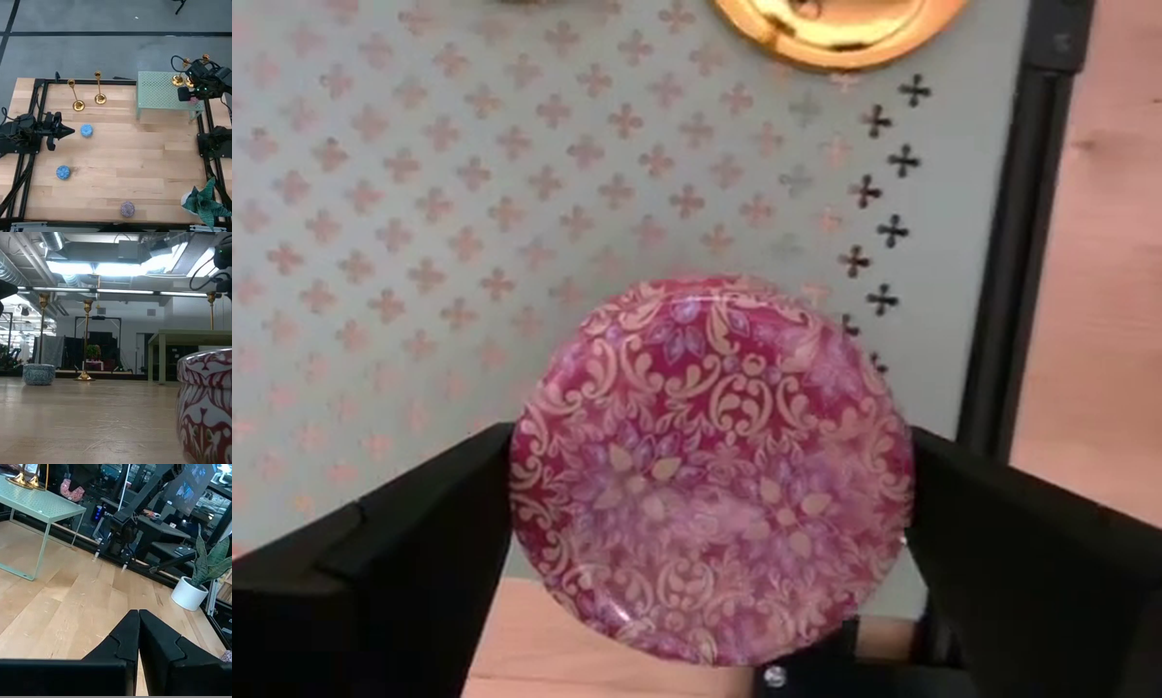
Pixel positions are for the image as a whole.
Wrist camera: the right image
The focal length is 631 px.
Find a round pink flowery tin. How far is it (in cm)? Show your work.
Pixel: (711, 472)
Endpoints: (539, 382), (887, 568)
Size in pixels = √((887 - 539)² + (568 - 382)²) = 395 px
Actual size ≈ 5.7 cm
Depth = focal length · actual size / size in pixels = 631 · 5.7 / 395 = 9.1 cm
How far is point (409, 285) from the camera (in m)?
0.141
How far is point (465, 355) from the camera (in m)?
0.143
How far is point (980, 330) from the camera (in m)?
0.260
